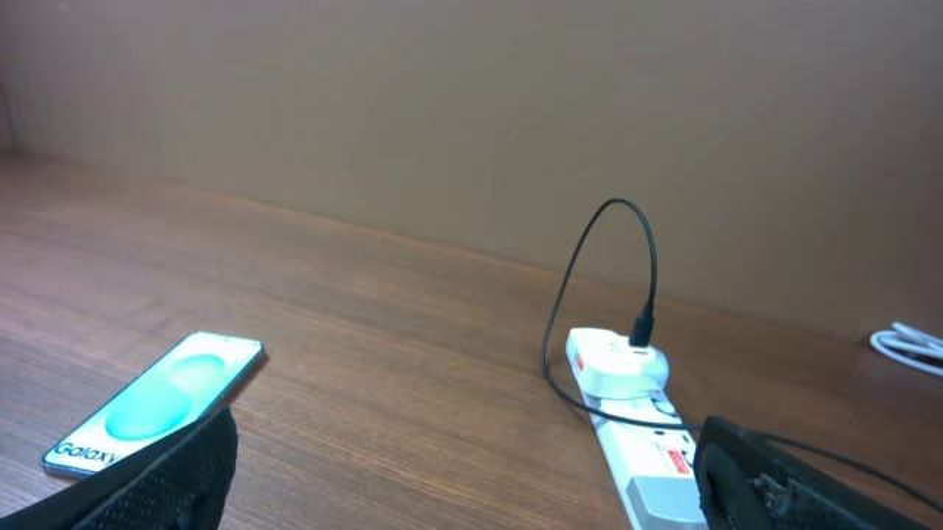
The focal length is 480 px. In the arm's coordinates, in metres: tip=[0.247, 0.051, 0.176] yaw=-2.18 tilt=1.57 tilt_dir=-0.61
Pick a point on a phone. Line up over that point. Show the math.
Phone: at (184, 383)
Spot straight below the gripper: below the picture
Gap right in the picture: about -0.188 m
Gap up in the picture: about 0.209 m
Picture right, in the arm's axes = (cos(yaw), sin(yaw)) = (cos(-2.18), sin(-2.18)) = (-0.572, -0.820)
Picture up, in the arm's axes = (-sin(yaw), cos(yaw)) = (0.820, -0.572)
Move = gap right * picture right + gap up * picture up = -0.188 * (-0.572, -0.820) + 0.209 * (0.820, -0.572) = (0.279, 0.035) m
Goal = tip + move = (0.247, 0.051) + (0.279, 0.035) = (0.526, 0.086) m
Length of the move = sqrt(0.279^2 + 0.035^2) = 0.281 m
Lined up to begin with (within 0.02 m)? 0.281 >= 0.02, so no
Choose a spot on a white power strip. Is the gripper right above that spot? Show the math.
White power strip: at (621, 373)
Spot straight below the gripper: below the picture
Gap right in the picture: about 0.131 m
Gap up in the picture: about 0.216 m
Picture right, in the arm's axes = (cos(yaw), sin(yaw)) = (cos(-2.18), sin(-2.18)) = (-0.572, -0.820)
Picture up, in the arm's axes = (-sin(yaw), cos(yaw)) = (0.820, -0.572)
Move = gap right * picture right + gap up * picture up = 0.131 * (-0.572, -0.820) + 0.216 * (0.820, -0.572) = (0.102, -0.231) m
Goal = tip + move = (0.247, 0.051) + (0.102, -0.231) = (0.349, -0.180) m
Length of the move = sqrt(0.102^2 + (-0.231)^2) = 0.253 m
Lined up (within 0.02 m)? 0.253 >= 0.02, so no
